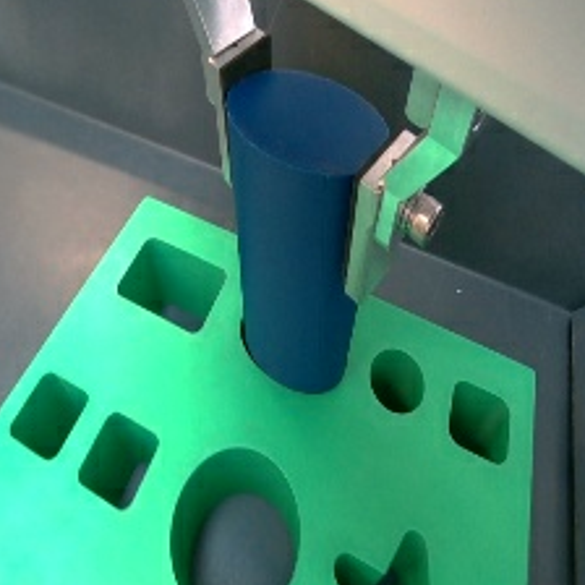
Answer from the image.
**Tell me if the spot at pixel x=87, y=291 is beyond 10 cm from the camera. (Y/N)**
Y.

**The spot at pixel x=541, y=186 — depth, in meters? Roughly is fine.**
0.24 m.

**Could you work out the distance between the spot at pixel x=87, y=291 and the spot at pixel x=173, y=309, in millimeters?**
63 mm.

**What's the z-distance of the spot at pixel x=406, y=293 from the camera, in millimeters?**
283 mm.

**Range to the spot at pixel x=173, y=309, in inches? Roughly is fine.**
10 in.

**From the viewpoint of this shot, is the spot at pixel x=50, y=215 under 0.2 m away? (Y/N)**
N.

